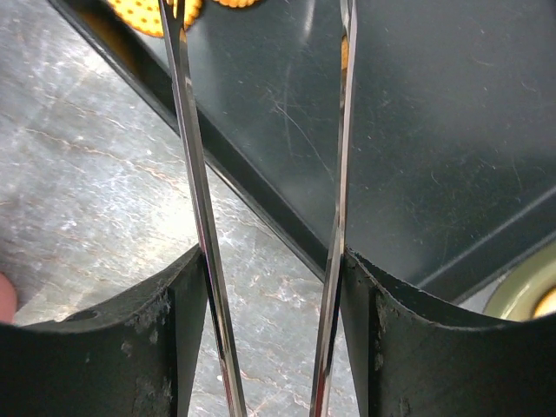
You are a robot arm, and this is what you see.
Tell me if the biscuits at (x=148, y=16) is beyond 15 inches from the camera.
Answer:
no
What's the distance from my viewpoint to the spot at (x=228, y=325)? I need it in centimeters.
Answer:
13.2 centimeters
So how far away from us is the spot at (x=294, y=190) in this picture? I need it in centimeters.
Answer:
23.0 centimeters
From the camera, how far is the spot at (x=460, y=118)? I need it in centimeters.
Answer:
22.4 centimeters
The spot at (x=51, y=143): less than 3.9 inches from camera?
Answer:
no
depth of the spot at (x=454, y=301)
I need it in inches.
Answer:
10.1 inches
